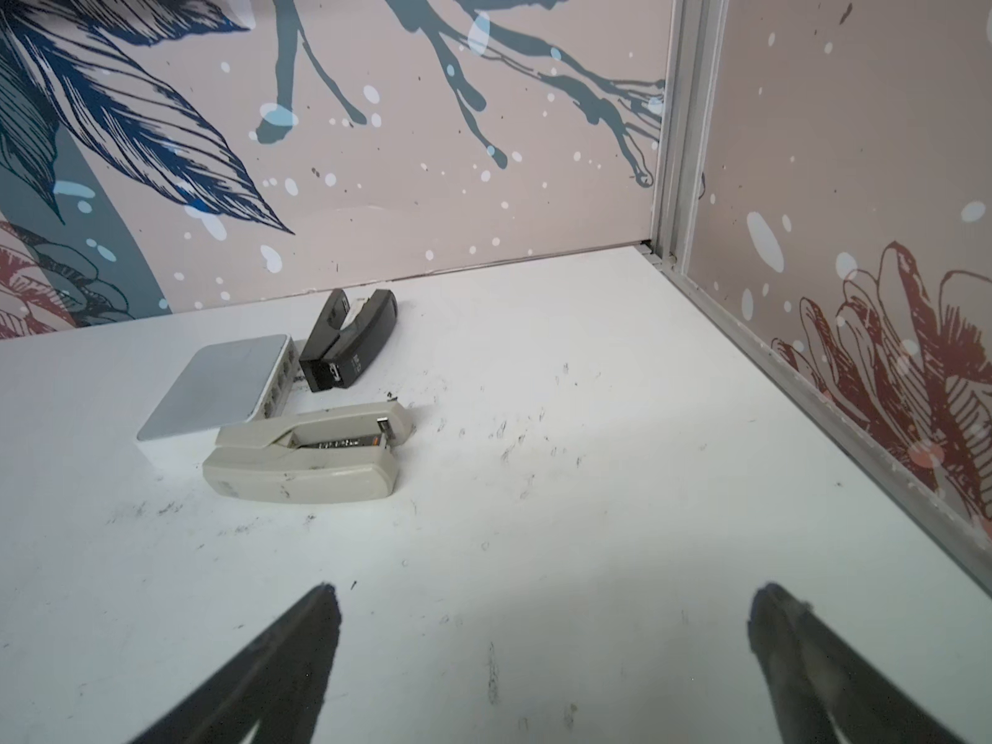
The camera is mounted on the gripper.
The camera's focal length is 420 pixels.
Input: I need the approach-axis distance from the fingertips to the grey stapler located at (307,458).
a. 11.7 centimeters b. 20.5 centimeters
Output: a.
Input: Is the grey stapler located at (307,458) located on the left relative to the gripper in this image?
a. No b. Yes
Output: b.
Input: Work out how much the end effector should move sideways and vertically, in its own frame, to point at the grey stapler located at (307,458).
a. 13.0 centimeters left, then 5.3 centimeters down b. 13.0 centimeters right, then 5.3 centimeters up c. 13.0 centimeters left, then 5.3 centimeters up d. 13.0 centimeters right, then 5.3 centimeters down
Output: a.
